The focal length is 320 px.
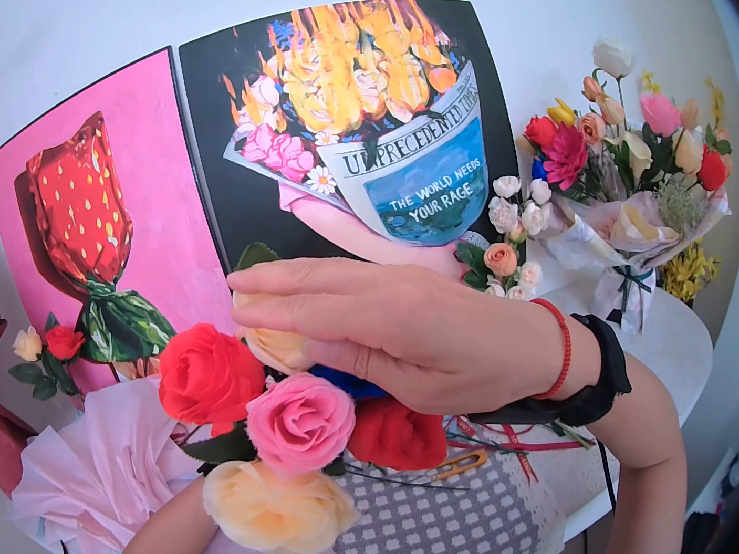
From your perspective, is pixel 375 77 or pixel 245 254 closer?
pixel 245 254

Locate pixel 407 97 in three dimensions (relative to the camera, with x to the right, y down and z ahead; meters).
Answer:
(0.061, -0.241, 0.393)

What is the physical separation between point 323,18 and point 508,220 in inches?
14.87

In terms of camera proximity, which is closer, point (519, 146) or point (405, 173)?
point (405, 173)

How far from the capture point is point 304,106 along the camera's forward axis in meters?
0.374

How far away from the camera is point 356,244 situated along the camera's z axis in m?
0.441

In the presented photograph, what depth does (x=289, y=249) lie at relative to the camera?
438mm

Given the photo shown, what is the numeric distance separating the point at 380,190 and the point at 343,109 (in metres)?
0.120

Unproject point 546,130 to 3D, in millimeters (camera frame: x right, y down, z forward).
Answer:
(277, -208, 397)

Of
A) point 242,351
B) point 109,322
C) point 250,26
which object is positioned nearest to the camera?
point 242,351

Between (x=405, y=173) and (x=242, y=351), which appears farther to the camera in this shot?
(x=405, y=173)

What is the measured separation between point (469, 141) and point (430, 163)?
0.074m

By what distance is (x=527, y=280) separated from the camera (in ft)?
1.360

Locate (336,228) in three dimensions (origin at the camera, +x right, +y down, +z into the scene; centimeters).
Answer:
(-4.5, -6.6, 43.2)

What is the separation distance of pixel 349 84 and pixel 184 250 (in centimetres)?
32.7

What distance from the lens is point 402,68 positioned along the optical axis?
0.377m

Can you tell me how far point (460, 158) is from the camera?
0.432 metres

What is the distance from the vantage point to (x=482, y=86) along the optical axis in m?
0.406

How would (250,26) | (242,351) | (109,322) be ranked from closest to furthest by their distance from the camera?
(242,351)
(250,26)
(109,322)

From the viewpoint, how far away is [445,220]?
1.499 feet

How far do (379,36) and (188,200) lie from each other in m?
0.354

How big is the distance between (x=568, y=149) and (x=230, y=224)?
0.499 m

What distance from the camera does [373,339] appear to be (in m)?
0.114
